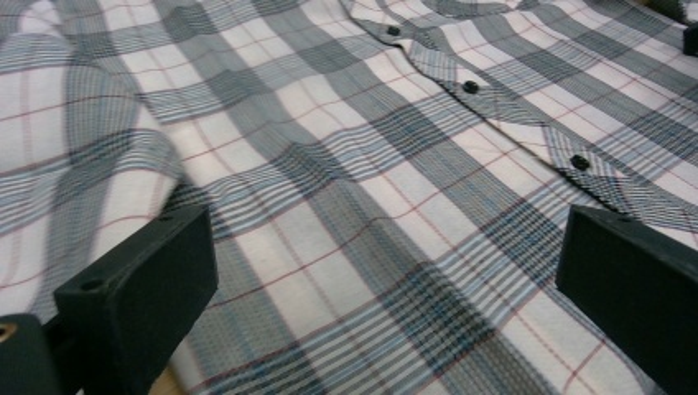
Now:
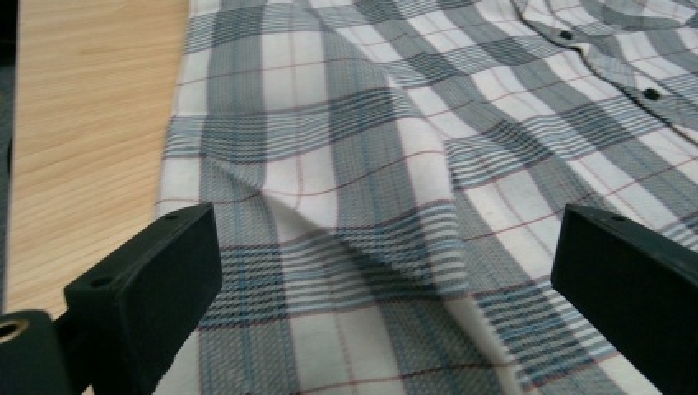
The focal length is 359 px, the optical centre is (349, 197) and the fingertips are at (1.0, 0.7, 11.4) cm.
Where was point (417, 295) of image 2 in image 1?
out of view
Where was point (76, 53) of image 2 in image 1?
out of view
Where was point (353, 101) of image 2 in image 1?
[93, 150]
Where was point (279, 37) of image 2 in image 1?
[9, 78]
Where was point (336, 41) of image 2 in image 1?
[84, 77]
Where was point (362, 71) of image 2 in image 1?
[108, 112]
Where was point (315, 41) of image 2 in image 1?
[54, 80]
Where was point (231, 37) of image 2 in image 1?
out of view
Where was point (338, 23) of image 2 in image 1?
[133, 47]
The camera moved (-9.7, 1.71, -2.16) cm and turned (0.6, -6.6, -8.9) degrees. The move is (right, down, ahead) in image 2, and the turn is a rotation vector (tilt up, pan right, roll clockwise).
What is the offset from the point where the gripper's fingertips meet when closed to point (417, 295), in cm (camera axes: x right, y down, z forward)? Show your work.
Same point in image 1: out of view, so can't triangulate
Depth by eye ≈ 15.0 cm
Right of the camera = (x − centre x) × depth ÷ focal length = (417 − 349) × 15.0 ÷ 359 = 2.8 cm
Down from the camera = (y − centre y) × depth ÷ focal length = (295 − 197) × 15.0 ÷ 359 = 4.1 cm
From the fingertips = (right, down, depth) − fingertips = (2.8, 4.1, 15.0) − (1.0, 0.7, 11.4) = (1.8, 3.4, 3.6) cm
If I closed now, would that point be between the fingertips? no
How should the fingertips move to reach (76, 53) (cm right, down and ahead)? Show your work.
Same point in image 1: out of view, so can't triangulate
Depth by eye ≈ 25.0 cm
Right of the camera ≈ -19.3 cm
Down from the camera ≈ -10.2 cm
From the fingertips = (right, down, depth) − fingertips = (-19.3, -10.2, 25.0) − (1.0, 0.7, 11.4) = (-20.3, -10.9, 13.6) cm
If I closed now, would that point be between the fingertips? no
